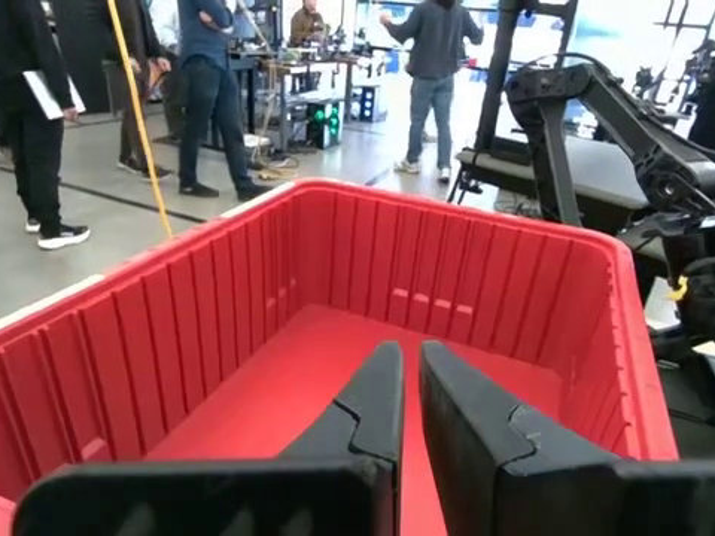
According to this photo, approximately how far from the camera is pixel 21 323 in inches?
12.56

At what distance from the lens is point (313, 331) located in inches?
26.50

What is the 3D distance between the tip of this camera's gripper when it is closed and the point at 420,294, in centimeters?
56.0

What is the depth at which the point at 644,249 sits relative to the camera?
0.921 metres

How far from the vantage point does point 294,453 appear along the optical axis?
0.060m

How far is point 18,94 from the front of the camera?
91.79 inches

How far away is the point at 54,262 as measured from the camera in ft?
8.267

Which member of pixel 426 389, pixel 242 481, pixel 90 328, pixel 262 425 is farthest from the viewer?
pixel 262 425

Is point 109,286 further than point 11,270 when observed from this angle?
No

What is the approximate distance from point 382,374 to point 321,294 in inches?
25.30

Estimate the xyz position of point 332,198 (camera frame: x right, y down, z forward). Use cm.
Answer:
(-3.3, -9.5, 66.6)

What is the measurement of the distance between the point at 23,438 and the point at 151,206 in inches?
127.31

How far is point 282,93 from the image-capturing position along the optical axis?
422.0cm

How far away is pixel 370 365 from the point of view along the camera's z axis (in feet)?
0.296

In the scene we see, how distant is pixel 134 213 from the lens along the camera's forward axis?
3.176 meters

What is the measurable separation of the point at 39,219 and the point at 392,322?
265.9 centimetres

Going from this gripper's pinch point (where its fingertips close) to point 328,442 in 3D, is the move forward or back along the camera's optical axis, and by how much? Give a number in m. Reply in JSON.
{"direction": "back", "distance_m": 0.047}

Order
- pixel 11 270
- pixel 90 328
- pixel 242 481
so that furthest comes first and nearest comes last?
pixel 11 270 → pixel 90 328 → pixel 242 481

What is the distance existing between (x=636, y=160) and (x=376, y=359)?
58.4cm

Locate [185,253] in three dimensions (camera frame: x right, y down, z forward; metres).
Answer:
(-0.161, -0.013, 0.454)

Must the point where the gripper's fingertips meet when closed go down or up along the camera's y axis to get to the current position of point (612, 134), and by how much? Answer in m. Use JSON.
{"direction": "up", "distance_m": 0.183}

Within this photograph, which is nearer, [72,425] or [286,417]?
[72,425]

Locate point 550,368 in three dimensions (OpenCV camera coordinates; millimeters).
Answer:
(252, 131, 622)

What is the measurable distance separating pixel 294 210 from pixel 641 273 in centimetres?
73.1

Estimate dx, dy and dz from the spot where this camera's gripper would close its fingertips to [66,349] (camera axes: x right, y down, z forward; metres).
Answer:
(-0.224, 0.039, 0.242)

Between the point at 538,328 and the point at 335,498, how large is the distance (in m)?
0.624

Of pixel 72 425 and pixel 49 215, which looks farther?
pixel 49 215
